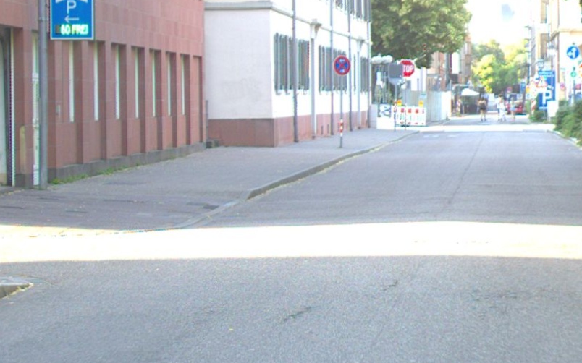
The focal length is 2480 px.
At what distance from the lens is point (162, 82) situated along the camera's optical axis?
5399cm

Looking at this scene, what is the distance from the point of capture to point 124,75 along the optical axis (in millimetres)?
47991

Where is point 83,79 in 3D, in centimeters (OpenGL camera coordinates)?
(-351, 172, -4236)

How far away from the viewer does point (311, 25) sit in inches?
2998

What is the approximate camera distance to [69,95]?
39317mm

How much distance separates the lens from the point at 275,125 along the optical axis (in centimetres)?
7067

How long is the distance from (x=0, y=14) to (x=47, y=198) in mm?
2808

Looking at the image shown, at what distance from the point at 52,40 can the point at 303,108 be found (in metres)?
32.3

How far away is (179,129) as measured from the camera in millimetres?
56569

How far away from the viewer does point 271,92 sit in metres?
70.7

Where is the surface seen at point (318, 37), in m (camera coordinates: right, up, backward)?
(0.88, 4.58, -79.51)

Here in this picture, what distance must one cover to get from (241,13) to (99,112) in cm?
2588

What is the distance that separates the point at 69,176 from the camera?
3941cm

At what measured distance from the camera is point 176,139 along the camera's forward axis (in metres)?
56.3

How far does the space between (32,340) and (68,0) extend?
75.2 ft

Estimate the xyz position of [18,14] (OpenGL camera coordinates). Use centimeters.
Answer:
(-398, 242, -3647)
